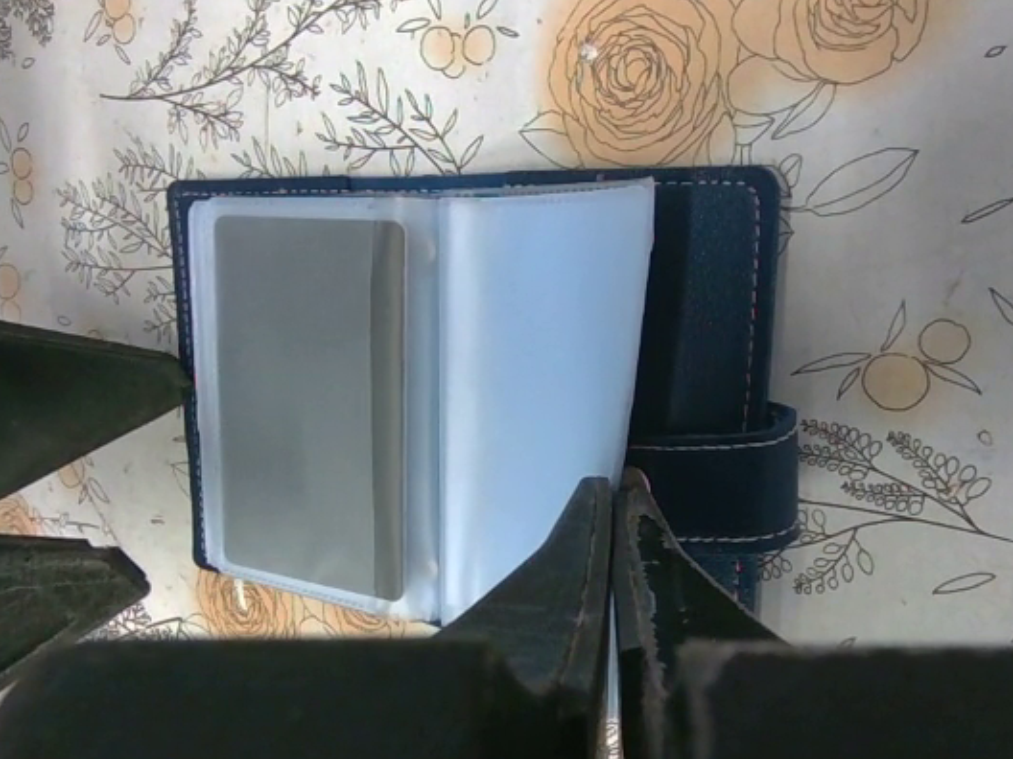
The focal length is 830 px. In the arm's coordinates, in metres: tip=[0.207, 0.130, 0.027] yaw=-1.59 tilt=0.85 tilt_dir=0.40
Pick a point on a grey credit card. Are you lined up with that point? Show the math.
Grey credit card: pixel (309, 273)
Where the gripper would land if lowered vertically: (665, 474)
Gap right in the image ≈ -0.077 m
Gap up in the image ≈ 0.043 m
Image right, in the arm's axes = (cos(yaw), sin(yaw)) = (cos(-1.59), sin(-1.59)) = (-0.019, -1.000)
Image up, in the arm's axes = (-sin(yaw), cos(yaw)) = (1.000, -0.019)
Move = gap right · image right + gap up · image up = -0.077 · (-0.019, -1.000) + 0.043 · (1.000, -0.019) = (0.044, 0.076) m
Goal = tip + move = (0.207, 0.130) + (0.044, 0.076) = (0.251, 0.206) m
Distance to move = √(0.044² + 0.076²) = 0.088 m
Lined up (within 0.02 m)? 0.088 ≥ 0.02, so no
